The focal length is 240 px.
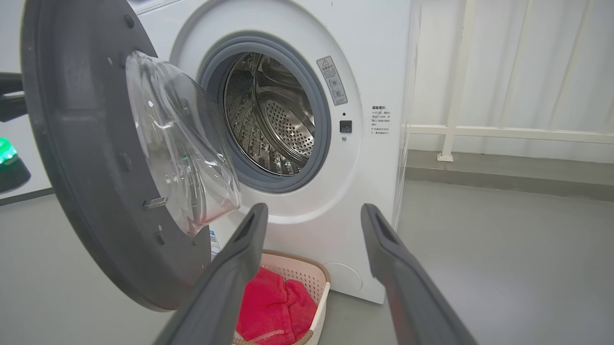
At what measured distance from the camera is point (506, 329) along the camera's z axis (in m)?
0.533

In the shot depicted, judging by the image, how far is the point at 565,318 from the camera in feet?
1.754

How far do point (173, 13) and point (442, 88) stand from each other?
116.6 centimetres

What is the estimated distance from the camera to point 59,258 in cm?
94.6

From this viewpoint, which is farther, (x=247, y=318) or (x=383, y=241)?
(x=247, y=318)

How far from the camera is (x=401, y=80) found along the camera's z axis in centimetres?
35.1

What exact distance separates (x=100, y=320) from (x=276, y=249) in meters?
0.553

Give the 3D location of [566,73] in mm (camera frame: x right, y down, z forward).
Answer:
(1109, -511, 933)

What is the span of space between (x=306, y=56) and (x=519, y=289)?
797mm

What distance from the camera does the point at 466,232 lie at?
2.798 ft

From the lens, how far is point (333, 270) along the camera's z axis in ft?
1.979

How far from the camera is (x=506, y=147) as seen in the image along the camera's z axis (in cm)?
118.7

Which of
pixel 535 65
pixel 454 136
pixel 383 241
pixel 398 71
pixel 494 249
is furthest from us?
pixel 454 136

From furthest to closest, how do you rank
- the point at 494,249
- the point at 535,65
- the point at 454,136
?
the point at 454,136 → the point at 535,65 → the point at 494,249

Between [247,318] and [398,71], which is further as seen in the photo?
[247,318]

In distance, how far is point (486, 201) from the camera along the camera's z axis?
100.9 centimetres

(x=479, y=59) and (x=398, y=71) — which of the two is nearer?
(x=398, y=71)

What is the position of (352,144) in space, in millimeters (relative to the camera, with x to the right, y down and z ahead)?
(87, -90, 446)

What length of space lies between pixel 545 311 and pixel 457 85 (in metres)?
0.933

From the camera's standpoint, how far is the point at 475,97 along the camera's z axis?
43.74 inches

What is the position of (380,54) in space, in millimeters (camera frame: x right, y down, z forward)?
(110, -206, 346)

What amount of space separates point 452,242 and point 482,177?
484 mm

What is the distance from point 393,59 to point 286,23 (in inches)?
7.54
